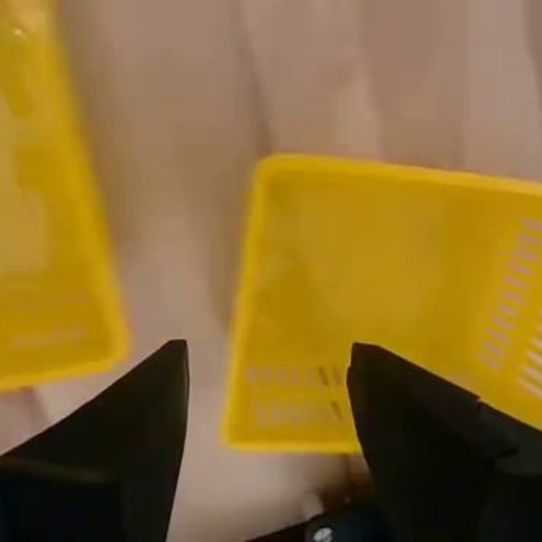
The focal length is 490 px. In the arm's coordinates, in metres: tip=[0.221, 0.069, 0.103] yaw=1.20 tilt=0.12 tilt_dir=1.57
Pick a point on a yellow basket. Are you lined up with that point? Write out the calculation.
Yellow basket: pixel (458, 268)
Going straight down, the gripper lands at: (238, 269)
Error right in the picture: about 0.114 m
Error up in the picture: about -0.020 m
Picture right, in the arm's axes = (cos(yaw), sin(yaw)) = (cos(1.20), sin(1.20)) = (0.362, 0.932)
Picture up, in the arm's axes = (-sin(yaw), cos(yaw)) = (-0.932, 0.362)
Move = error right * picture right + error up * picture up = 0.114 * (0.362, 0.932) + (-0.020) * (-0.932, 0.362) = (0.060, 0.099) m
Target = tip + move = (0.221, 0.069) + (0.060, 0.099) = (0.281, 0.168) m
Length of the move = sqrt(0.060^2 + 0.099^2) = 0.116 m
Lined up (within 0.02 m)? 0.116 >= 0.02, so no
